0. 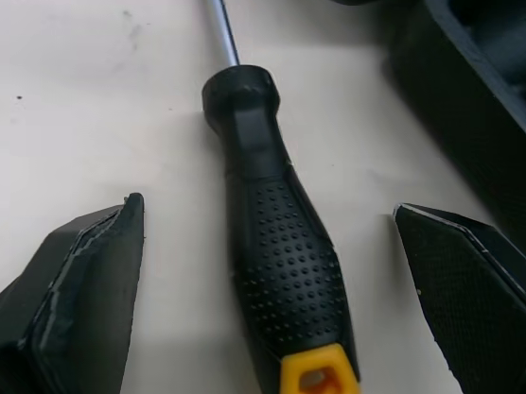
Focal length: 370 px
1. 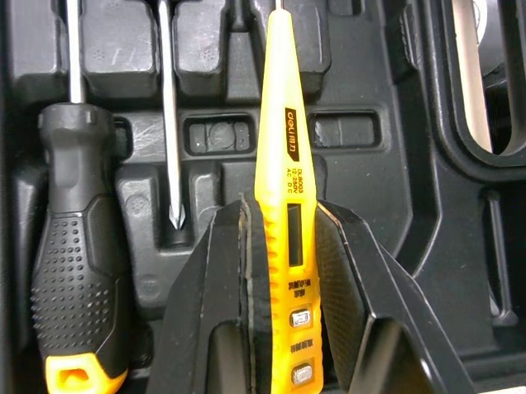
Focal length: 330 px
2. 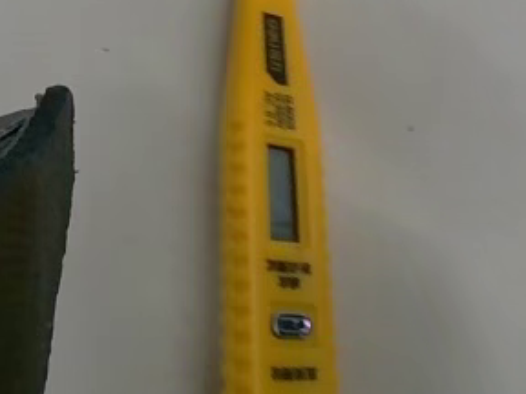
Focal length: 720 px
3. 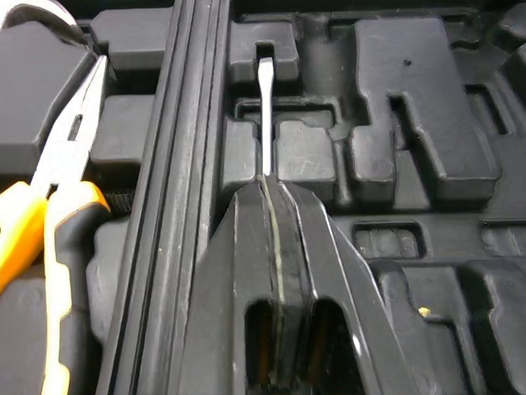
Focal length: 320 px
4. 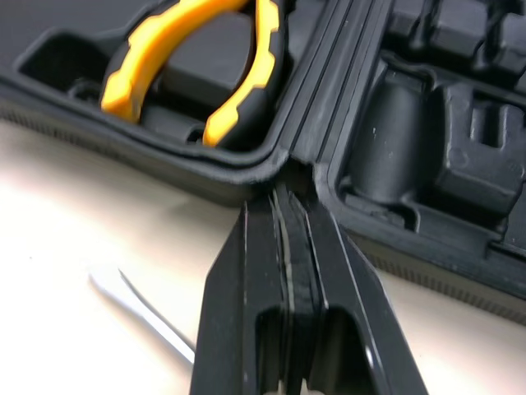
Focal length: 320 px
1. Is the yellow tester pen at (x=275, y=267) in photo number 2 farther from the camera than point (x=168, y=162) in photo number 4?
yep
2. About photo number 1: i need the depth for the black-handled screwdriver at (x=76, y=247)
3.7 in
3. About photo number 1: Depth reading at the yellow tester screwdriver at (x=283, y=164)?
3.6 in
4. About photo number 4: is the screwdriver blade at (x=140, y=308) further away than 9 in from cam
nope
